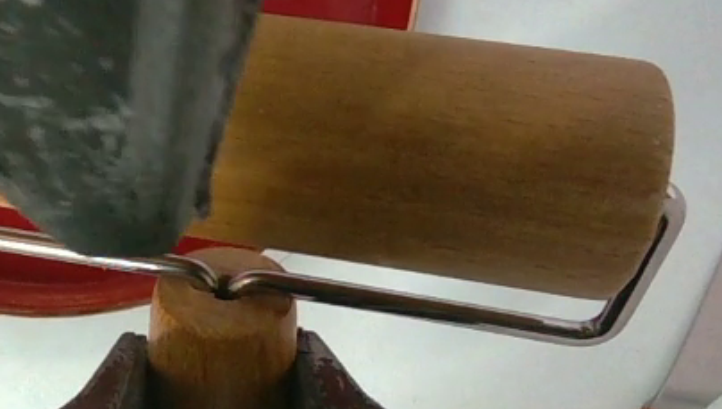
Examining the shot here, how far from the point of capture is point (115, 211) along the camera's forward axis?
61 mm

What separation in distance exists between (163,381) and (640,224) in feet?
0.234

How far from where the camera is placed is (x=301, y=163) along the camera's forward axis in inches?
3.61

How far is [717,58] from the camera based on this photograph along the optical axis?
0.416 m

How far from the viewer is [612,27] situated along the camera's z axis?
1.304ft

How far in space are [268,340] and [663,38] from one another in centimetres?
34.6

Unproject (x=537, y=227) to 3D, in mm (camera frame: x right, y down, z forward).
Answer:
(20, 3, 94)

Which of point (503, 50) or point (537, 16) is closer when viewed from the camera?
point (503, 50)

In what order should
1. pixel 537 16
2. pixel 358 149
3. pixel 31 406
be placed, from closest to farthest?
pixel 358 149, pixel 31 406, pixel 537 16

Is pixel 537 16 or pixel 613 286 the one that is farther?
pixel 537 16

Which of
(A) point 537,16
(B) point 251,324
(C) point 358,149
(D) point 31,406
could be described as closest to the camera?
(C) point 358,149

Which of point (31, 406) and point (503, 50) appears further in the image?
point (31, 406)

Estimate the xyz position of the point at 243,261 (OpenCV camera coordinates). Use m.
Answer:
(-0.019, 0.009, 0.123)

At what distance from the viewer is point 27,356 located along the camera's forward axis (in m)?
0.304

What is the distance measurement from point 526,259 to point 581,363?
1.017 ft

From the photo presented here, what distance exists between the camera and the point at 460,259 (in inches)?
3.86

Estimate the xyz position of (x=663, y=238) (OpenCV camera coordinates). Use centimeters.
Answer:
(3.7, 0.4, 10.3)

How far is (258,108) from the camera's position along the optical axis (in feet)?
0.299

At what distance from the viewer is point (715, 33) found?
416mm

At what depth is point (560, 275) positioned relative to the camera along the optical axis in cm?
9.9

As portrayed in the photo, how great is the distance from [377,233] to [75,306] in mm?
228

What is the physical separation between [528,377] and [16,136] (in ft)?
1.150

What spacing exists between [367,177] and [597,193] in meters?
0.026
